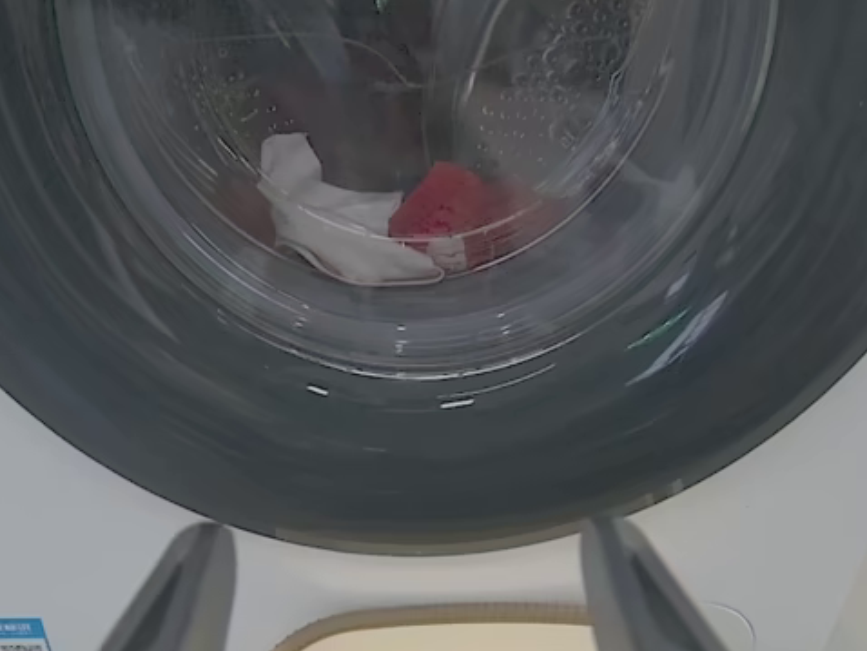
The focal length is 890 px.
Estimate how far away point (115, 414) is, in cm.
43.3
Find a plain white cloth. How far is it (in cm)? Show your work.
Location: (331, 222)
Edge pixels: (260, 168), (431, 281)
Span in the image = sqrt((431 - 260)^2 + (281 - 168)^2) = 205 px
Real span ≈ 10.3 cm
Distance = focal length * real span / span in the image = 890 * 10.3 / 205 = 44.7 cm
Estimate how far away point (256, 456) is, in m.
0.446
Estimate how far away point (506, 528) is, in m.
0.448
